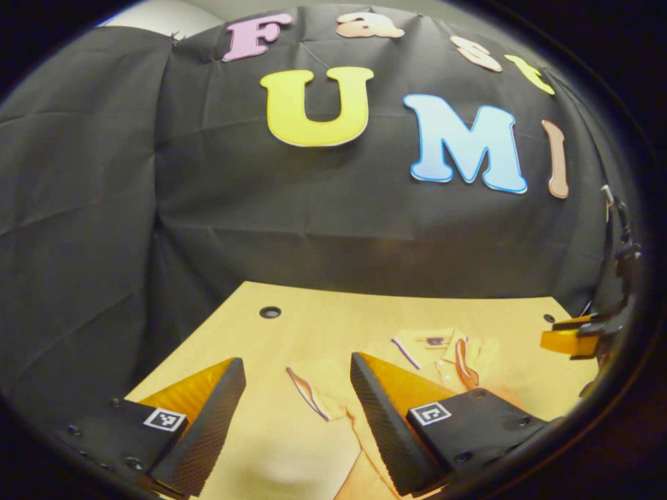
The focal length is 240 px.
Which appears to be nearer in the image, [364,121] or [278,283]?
[364,121]

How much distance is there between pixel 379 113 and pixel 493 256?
63.2 cm

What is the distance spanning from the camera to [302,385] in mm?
353

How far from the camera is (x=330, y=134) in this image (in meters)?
0.654

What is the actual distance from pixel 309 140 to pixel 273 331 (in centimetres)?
63.9

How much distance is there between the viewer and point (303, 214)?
70.2cm

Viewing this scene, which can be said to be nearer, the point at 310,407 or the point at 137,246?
the point at 310,407

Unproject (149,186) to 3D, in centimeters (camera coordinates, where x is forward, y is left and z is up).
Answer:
(72.4, 75.8, 31.4)

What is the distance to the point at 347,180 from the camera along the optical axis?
66.9 cm

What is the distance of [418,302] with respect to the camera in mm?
660

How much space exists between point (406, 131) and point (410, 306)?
0.598 meters

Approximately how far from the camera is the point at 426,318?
58.0cm

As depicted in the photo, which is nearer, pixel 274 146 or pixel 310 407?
pixel 310 407

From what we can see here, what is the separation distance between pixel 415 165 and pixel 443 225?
0.218 metres

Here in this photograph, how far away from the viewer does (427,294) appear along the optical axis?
70.7 centimetres

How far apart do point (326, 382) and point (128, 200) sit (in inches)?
37.38

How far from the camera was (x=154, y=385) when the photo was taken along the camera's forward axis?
10.42 inches

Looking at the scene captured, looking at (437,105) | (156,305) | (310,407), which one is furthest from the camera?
(156,305)

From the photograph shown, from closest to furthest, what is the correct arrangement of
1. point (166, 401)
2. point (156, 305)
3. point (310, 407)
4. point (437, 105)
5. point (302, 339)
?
point (166, 401) → point (310, 407) → point (302, 339) → point (437, 105) → point (156, 305)

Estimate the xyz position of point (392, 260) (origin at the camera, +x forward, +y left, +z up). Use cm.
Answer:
(69.7, -18.2, -3.6)

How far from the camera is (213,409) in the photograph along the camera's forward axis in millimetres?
70

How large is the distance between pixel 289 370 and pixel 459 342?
0.385 m

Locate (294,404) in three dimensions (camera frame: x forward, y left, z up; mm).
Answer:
(307, 51, -295)
